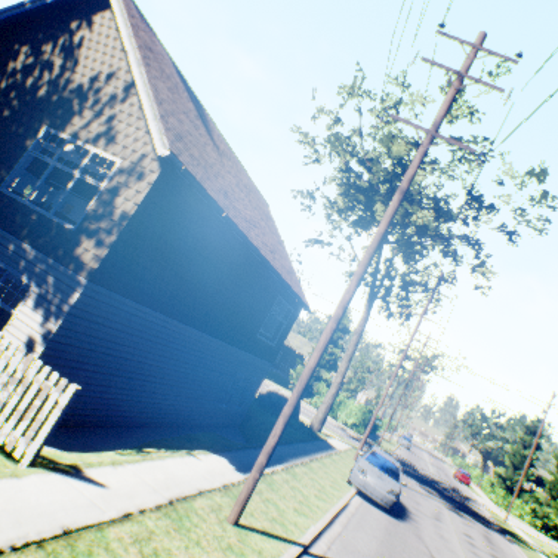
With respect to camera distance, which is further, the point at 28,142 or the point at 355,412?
the point at 355,412

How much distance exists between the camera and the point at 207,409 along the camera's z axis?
2009 cm

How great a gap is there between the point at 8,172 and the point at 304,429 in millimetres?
21687

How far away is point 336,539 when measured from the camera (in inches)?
476

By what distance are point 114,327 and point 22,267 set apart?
259 centimetres

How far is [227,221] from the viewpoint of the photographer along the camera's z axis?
46.2ft

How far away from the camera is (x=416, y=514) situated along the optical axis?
21.6 m

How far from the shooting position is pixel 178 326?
15152 mm

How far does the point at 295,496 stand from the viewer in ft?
43.6

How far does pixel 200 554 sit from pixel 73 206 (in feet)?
106

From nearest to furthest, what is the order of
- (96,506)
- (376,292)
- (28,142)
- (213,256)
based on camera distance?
(96,506) → (28,142) → (213,256) → (376,292)

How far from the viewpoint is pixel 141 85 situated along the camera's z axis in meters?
11.7

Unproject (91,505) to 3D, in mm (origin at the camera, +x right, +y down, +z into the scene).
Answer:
(-2620, 3140, 7103)

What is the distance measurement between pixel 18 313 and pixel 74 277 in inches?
59.2

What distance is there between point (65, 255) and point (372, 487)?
1367cm

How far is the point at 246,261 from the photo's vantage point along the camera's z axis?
17.2 metres

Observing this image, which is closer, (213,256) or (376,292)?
(213,256)

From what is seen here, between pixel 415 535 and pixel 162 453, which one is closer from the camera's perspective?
pixel 162 453

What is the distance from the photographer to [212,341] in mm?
17681

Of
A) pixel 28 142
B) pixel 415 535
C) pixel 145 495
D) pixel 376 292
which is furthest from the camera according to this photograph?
pixel 376 292

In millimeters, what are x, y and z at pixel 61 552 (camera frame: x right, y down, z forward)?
(-2428, 3042, 5746)

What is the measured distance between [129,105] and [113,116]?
1.65 feet

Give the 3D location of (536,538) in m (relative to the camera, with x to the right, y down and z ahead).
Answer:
(23.29, 23.10, 43.96)
